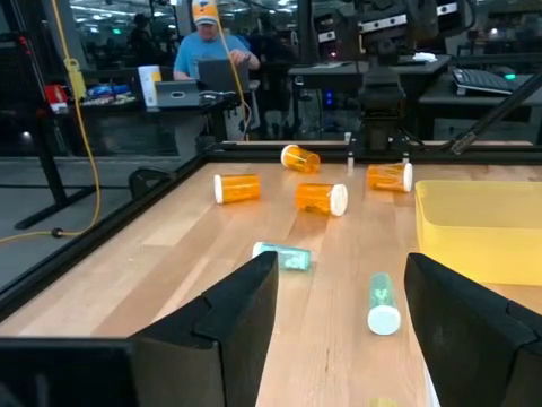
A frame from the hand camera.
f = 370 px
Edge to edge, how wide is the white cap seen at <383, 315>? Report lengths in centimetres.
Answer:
2.8 cm.
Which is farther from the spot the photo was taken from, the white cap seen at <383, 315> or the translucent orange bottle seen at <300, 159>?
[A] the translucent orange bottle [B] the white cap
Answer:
[A] the translucent orange bottle
